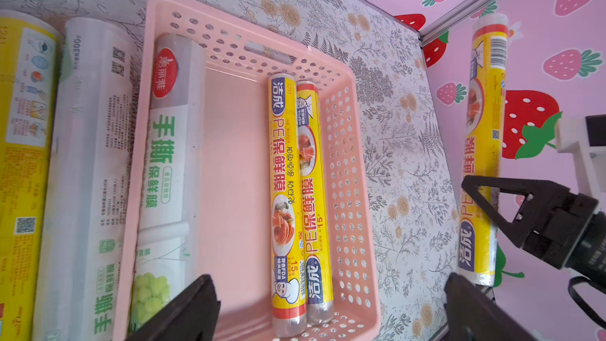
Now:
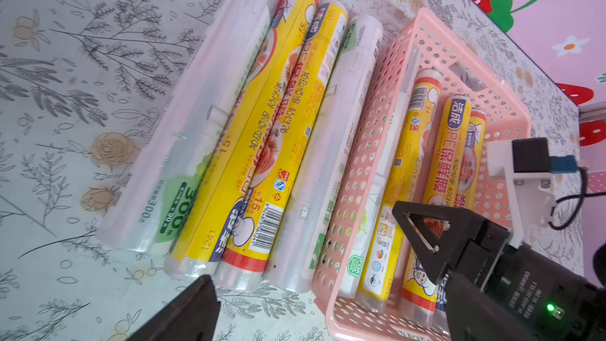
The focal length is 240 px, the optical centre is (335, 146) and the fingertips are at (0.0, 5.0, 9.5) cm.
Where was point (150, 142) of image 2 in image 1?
out of view
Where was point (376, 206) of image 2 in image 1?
[185, 260]
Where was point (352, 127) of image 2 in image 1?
[106, 185]
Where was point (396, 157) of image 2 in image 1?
[202, 185]
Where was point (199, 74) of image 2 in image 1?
out of view
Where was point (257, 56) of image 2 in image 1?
out of view
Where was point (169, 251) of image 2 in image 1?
out of view
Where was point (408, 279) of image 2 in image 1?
[273, 294]
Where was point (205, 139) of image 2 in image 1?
out of view
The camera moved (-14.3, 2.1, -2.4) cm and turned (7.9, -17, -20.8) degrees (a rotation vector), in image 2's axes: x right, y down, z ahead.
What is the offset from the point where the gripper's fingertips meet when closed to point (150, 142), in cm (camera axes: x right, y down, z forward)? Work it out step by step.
In image 1: out of view, so can't triangulate
Depth by eye ~ 18.2 cm
Right of the camera = (x - centre x) * depth / focal length = (150 - 335) * 18.2 / 240 = -14.0 cm
Down from the camera = (y - centre y) * depth / focal length = (142 - 146) * 18.2 / 240 = -0.3 cm
Offset = (right, down, depth) - fingertips = (-14.0, -0.3, 18.2) - (0.0, 5.0, 9.5) = (-14.0, -5.3, 8.7) cm
If I closed now, would that point be between the fingertips? no
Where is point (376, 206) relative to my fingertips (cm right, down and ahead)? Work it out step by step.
In image 1: (185, 260)
Lens distortion: small
Corrected for the turn = (185, 260) rotated by (-7.9, 17, 20.8) degrees = (232, 237)
Parallax in x = 232 - 376 = -144 px
Pixels from centre = 232 - 335 = -103 px
Depth = (focal length * move right - pixels from centre * move ahead) / parallax = (240 * (-14.3) - (-103) * (-2.4)) / (-144) = (-3432 - 247.2) / (-144) = -3679.2 / (-144) = 25.5 cm
Right of the camera ~ 4.5 cm
Down from the camera ~ 6.0 cm
Offset = (right, down, depth) - fingertips = (4.5, 6.0, 25.5) - (0.0, 5.0, 9.5) = (4.5, 1.0, 16.0) cm
If I closed now, would that point be between the fingertips? no
